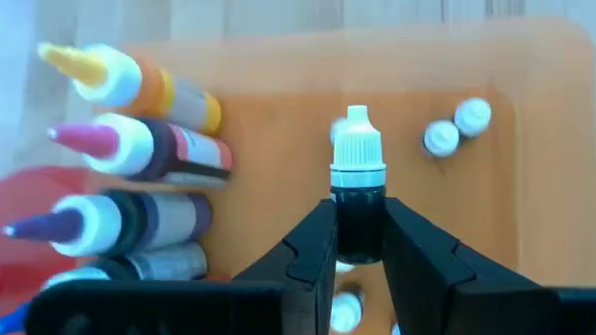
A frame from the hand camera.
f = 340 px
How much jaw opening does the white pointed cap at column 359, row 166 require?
15 mm
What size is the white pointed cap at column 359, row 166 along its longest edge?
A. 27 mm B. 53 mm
A
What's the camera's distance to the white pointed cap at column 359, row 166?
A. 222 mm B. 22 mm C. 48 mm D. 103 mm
D
